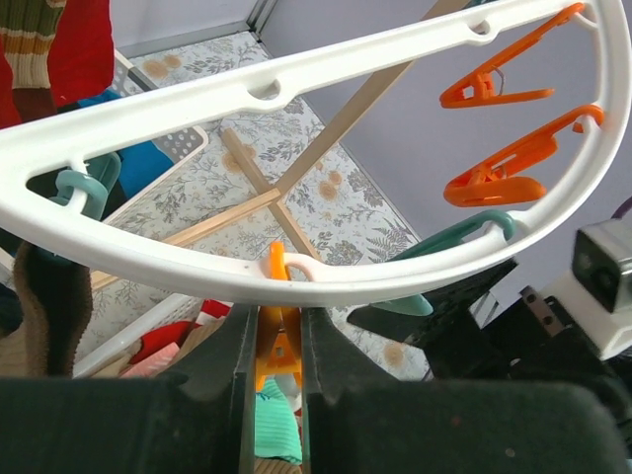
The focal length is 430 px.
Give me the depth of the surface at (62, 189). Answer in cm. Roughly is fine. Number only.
11
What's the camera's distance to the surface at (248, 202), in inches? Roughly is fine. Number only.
25
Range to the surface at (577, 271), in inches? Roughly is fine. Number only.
11
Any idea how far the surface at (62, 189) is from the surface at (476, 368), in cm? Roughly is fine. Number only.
28
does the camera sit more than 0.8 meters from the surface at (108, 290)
No.
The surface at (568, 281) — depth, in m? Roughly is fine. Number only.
0.28
